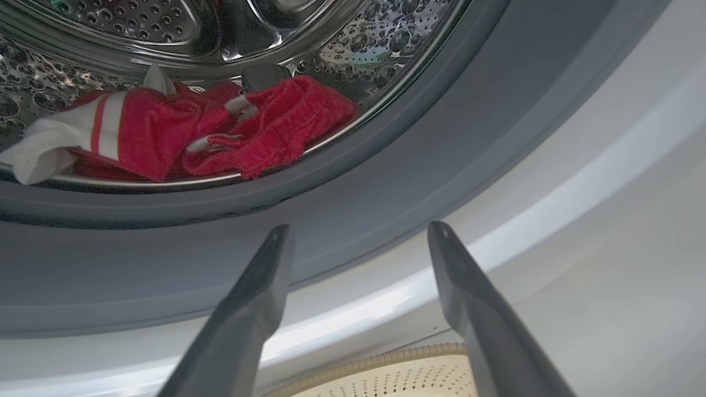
distance camera to the point at (483, 118) ... 5 inches.
depth at the point at (556, 76) ... 4 inches.
Euclidean distance the point at (577, 59) to the point at (122, 370) ... 9 inches.
the point at (117, 287) camera distance ... 6 inches.
straight-line distance the point at (483, 118) to the point at (151, 254) ... 7 inches.
real distance the point at (556, 76) to the point at (506, 338) ... 3 inches.
the point at (506, 338) or the point at (577, 59) nearer camera ... The point at (506, 338).
